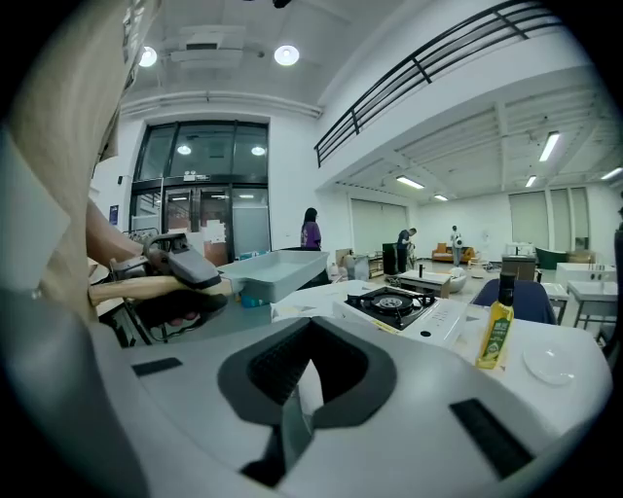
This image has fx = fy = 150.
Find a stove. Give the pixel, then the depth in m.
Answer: 394,304, 0.36 meters
